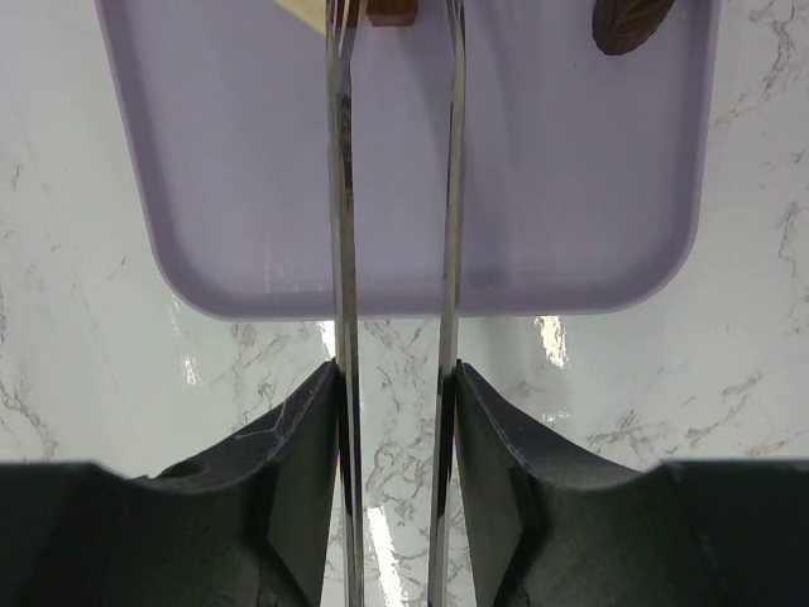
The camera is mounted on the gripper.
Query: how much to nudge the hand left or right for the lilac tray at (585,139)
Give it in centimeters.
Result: 7.2 centimeters right.
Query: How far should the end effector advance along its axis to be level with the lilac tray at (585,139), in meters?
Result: About 0.087 meters.
